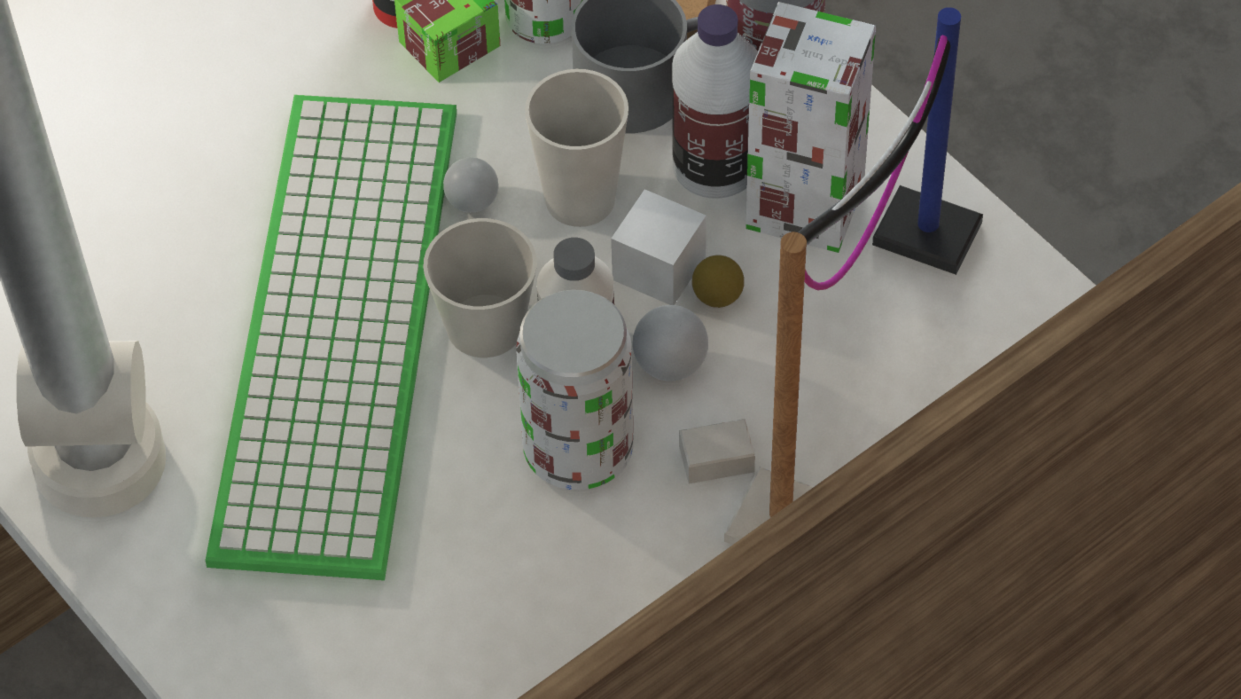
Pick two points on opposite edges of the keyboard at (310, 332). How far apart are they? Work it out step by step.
Physical span ≈ 13.1 cm
Edge pixels: (250, 323), (419, 349)
Span in pixels = √((419 − 250)² + (349 − 323)²) = 171 px
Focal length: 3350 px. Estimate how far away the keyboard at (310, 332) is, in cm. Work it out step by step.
Distance = focal length × physical span ÷ span in pixels = 3350 × 13.1 ÷ 171 = 256.6 cm
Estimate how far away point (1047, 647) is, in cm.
229.7
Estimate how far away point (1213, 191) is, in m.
3.787
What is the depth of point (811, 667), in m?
2.034
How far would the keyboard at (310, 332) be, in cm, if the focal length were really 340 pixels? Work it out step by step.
Distance = focal length × physical span ÷ span in pixels = 340 × 13.1 ÷ 171 = 26.0 cm
